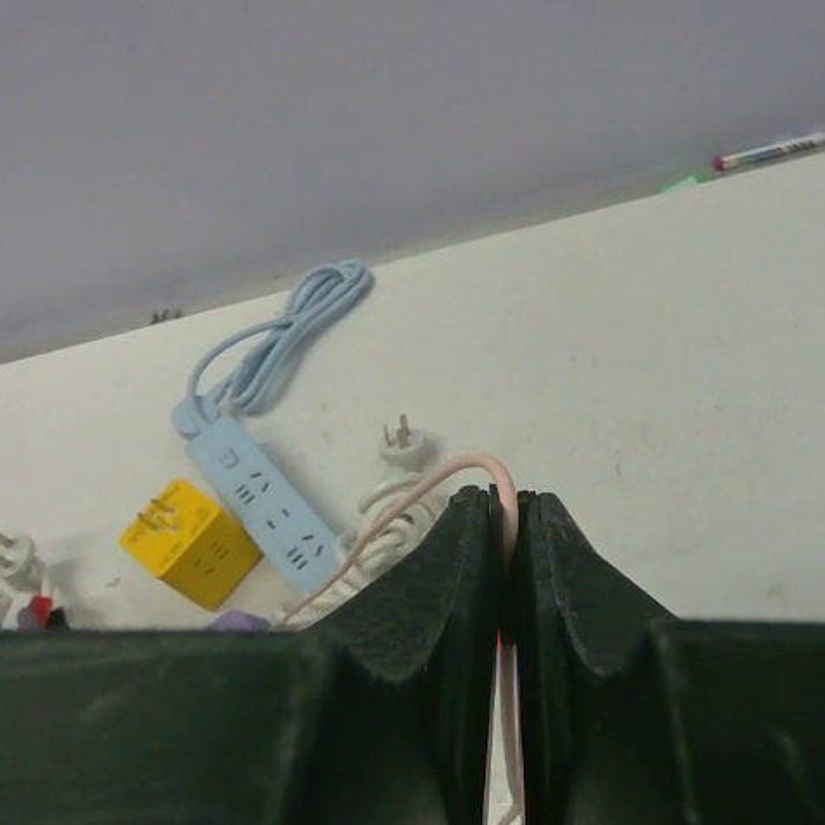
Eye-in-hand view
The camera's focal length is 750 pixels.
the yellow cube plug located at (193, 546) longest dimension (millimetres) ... 82
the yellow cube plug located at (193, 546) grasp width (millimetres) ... 58
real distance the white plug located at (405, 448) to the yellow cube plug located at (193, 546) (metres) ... 0.159
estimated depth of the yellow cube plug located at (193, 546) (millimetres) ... 497
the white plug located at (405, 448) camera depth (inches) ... 22.1
